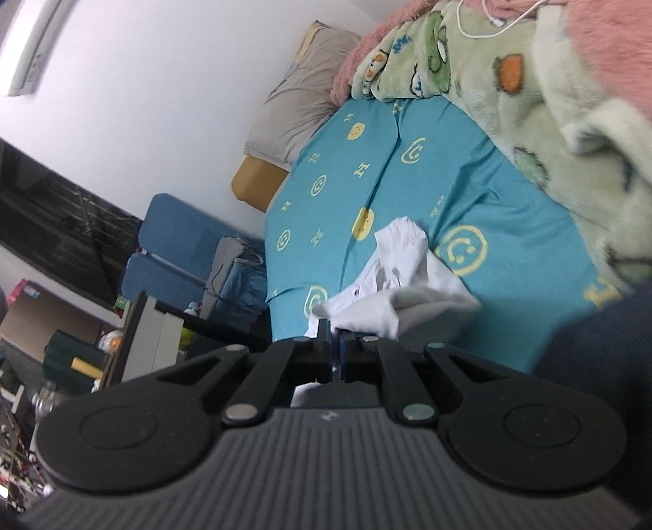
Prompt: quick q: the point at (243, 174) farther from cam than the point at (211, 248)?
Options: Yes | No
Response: No

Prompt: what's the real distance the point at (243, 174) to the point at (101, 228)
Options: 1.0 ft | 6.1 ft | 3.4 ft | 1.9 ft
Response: 3.4 ft

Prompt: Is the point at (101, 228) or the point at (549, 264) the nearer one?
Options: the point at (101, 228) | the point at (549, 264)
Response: the point at (549, 264)

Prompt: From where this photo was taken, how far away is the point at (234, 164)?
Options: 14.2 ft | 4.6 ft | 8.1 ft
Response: 4.6 ft

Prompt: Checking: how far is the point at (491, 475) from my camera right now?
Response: 0.1 ft

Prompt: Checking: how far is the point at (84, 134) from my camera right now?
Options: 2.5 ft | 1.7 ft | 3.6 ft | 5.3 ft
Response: 3.6 ft

